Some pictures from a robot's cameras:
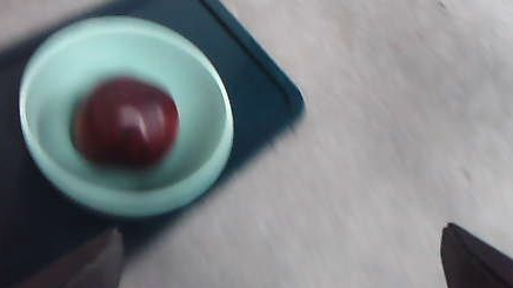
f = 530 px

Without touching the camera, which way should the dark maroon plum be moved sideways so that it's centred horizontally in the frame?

Right.

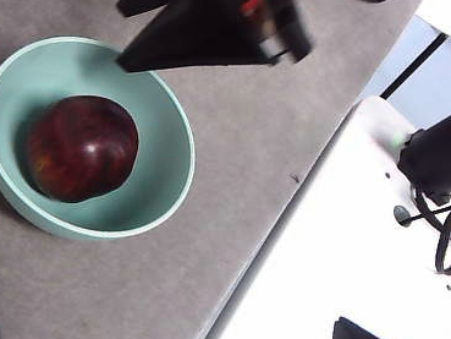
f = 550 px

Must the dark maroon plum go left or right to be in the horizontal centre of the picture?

Right.

